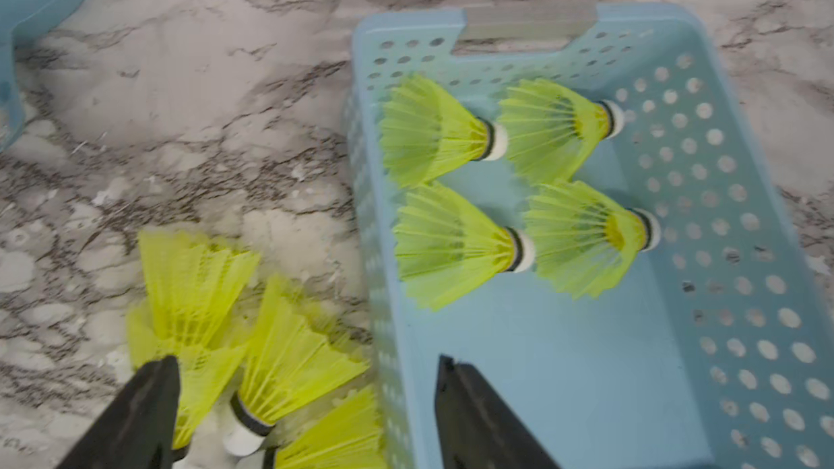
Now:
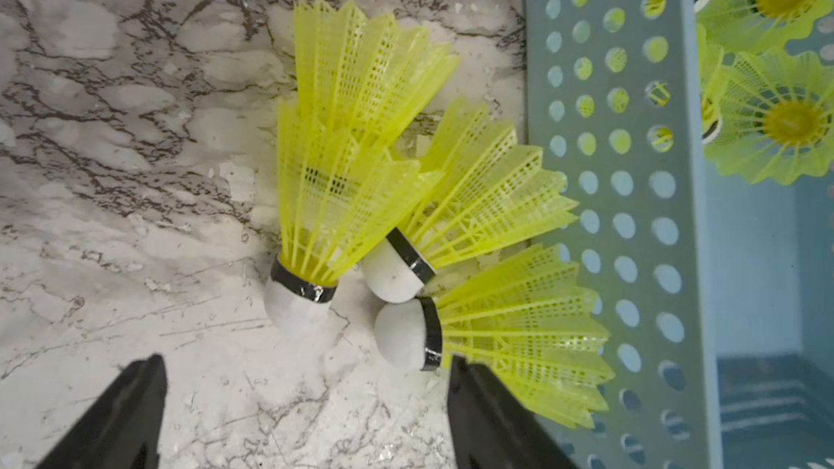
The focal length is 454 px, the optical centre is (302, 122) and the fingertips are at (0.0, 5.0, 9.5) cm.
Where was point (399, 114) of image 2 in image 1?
[221, 305]
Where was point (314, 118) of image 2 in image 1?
[152, 315]
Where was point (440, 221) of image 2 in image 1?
[260, 382]
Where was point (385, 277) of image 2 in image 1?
[226, 434]
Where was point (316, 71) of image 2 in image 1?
[158, 285]
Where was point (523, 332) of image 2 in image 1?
out of view
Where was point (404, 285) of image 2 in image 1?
[242, 440]
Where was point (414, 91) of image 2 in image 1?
[229, 288]
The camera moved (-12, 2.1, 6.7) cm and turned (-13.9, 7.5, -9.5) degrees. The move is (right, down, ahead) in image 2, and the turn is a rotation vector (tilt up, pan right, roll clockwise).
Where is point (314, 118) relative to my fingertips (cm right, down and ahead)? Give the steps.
Match in image 1: (152, 315)
Lens distortion: small
With the camera's turn undone = (152, 315) rotated by (13.9, -7.5, 9.5) degrees = (74, 171)
Disparity in x = 74 - 314 = -240 px
Pixels from centre = 74 - 302 = -228 px
Depth = (focal length · move right - pixels from centre · move ahead) / disparity = (454 · (-12) - (-228) · 6.7) / (-240) = (-5448 - (-1527.6)) / (-240) = -3920.4 / (-240) = 16.3 cm
Right of the camera = (x - centre x) · depth / focal length = (314 - 302) · 16.3 / 454 = 0.4 cm
Down from the camera = (y - centre y) · depth / focal length = (118 - 122) · 16.3 / 454 = -0.1 cm
From the fingertips = (right, down, depth) - fingertips = (0.4, -0.1, 16.3) - (0.0, 5.0, 9.5) = (0.4, -5.1, 6.8) cm
Between the fingers? no
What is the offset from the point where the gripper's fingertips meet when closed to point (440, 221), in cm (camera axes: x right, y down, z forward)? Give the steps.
Match in image 1: (260, 382)
Lens distortion: small
With the camera's turn undone = (260, 382) rotated by (13.9, -7.5, 9.5) degrees = (175, 242)
Disparity in x = 175 - 440 = -265 px
Pixels from centre = 175 - 302 = -127 px
Depth = (focal length · move right - pixels from centre · move ahead) / disparity = (454 · (-12) - (-127) · 6.7) / (-265) = (-5448 - (-850.9)) / (-265) = -4597.1 / (-265) = 17.3 cm
Right of the camera ≈ 5.3 cm
Down from the camera ≈ 3.5 cm
From the fingertips = (right, down, depth) - fingertips = (5.3, 3.5, 17.3) - (0.0, 5.0, 9.5) = (5.3, -1.5, 7.8) cm
Between the fingers? no
